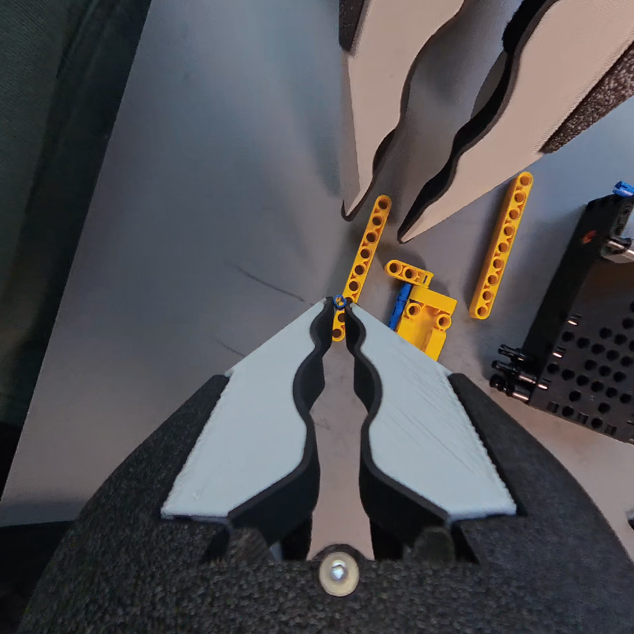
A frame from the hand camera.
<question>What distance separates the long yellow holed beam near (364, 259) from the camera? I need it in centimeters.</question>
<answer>17.2 cm.</answer>
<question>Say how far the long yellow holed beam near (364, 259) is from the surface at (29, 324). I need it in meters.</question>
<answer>0.166 m.</answer>
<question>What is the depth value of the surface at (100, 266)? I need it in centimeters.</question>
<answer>18.0 cm.</answer>
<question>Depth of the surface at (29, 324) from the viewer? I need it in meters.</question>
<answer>0.189 m.</answer>
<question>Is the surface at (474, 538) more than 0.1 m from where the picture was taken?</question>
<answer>Nope.</answer>
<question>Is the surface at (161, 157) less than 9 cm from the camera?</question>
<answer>Nope.</answer>
